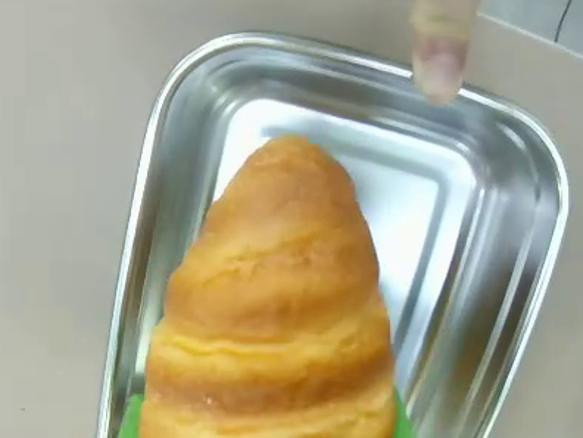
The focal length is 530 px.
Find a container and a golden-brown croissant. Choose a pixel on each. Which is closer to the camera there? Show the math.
Container: pixel (502, 277), depth ~ 16.8 cm
Golden-brown croissant: pixel (270, 379), depth ~ 10.2 cm
Depths: 10.2 < 16.8
Closer to the camera: golden-brown croissant
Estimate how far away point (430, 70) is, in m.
0.126
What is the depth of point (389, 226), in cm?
19.9
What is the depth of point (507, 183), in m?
0.170
